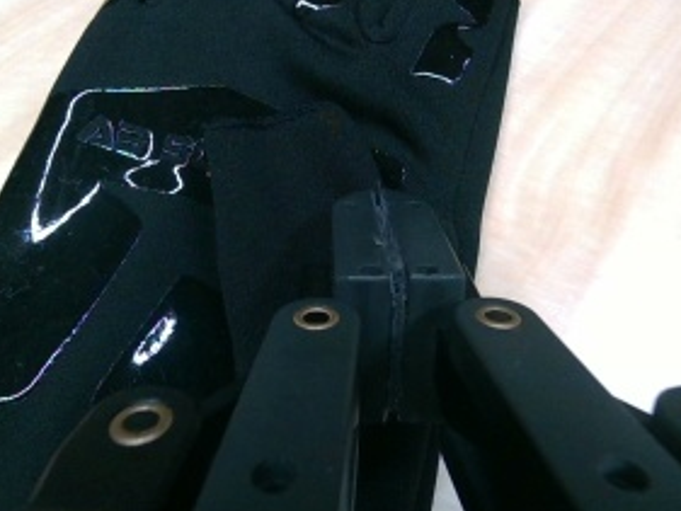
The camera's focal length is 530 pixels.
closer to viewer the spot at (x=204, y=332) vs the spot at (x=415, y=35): spot at (x=204, y=332)
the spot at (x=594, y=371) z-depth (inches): 4
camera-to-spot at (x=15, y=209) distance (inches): 4
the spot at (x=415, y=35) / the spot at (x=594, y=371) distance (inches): 3
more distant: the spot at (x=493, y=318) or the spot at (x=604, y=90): spot at (x=604, y=90)
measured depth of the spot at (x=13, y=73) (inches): 5
